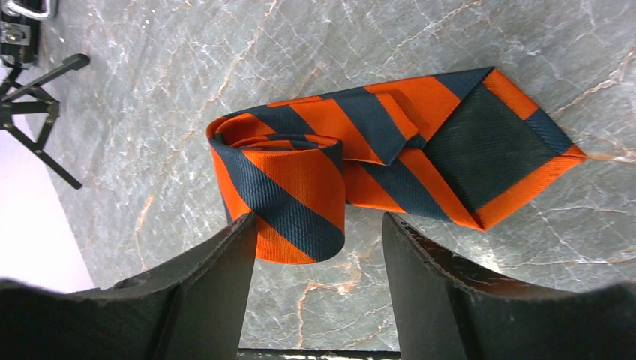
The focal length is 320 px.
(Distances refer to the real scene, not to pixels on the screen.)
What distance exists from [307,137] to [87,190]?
1.304ft

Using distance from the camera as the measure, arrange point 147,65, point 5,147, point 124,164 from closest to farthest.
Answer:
point 147,65, point 124,164, point 5,147

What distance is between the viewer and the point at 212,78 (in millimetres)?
234

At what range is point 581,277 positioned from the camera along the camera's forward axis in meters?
0.133

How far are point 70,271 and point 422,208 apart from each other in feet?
2.026

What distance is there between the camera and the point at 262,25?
0.197 m

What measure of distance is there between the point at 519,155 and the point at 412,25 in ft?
0.244

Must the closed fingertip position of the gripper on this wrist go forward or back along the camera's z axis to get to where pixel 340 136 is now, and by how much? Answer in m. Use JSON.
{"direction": "forward", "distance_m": 0.019}

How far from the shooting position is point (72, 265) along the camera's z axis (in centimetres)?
53.7

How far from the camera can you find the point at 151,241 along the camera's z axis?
0.352 meters

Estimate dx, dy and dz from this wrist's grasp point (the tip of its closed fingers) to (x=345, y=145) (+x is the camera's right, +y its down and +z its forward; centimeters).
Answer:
(1.3, -3.7, 1.8)

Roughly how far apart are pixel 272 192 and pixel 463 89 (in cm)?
9.3

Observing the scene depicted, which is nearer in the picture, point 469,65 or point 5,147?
point 469,65

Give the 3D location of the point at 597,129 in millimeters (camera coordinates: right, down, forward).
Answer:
(102, -19, 119)

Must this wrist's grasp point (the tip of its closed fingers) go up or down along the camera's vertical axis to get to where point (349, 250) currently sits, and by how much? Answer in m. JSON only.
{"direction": "down", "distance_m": 0.024}

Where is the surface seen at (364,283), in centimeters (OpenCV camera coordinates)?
(2.5, 6.3, 19.8)

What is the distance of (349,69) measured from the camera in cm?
17.1

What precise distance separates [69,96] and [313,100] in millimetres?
374

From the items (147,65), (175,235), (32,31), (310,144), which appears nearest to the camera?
(310,144)

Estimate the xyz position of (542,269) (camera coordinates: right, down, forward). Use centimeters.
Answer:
(9.6, 3.9, 14.0)

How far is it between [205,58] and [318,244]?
166mm

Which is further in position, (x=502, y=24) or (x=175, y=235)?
(x=175, y=235)

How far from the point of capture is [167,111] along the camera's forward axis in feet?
0.907

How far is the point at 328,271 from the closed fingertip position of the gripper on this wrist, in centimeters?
7.6

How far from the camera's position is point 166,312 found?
63mm

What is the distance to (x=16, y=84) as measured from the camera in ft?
1.288

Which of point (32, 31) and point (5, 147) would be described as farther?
point (5, 147)
